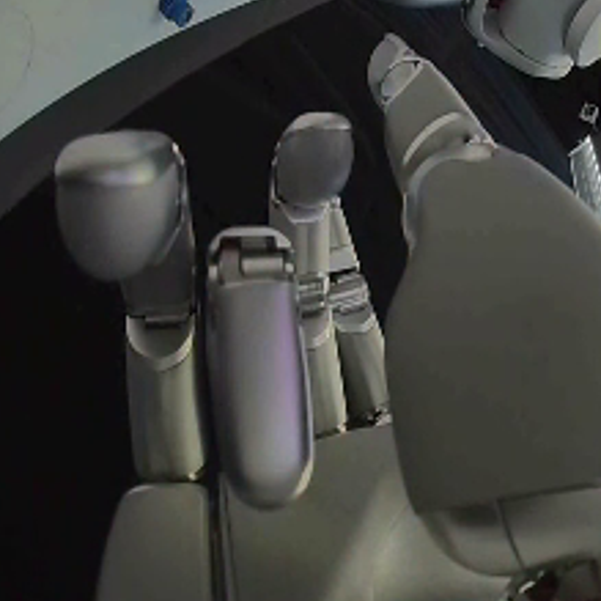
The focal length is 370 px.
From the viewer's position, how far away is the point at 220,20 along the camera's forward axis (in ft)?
1.129

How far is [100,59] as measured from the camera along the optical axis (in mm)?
226

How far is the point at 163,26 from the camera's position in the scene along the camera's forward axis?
0.259m

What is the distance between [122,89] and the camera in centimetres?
29.1

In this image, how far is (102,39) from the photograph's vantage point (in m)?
0.214

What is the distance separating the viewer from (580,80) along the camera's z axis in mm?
1822

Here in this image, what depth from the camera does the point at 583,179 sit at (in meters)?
1.869

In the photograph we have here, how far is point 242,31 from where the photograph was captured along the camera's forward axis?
410 mm
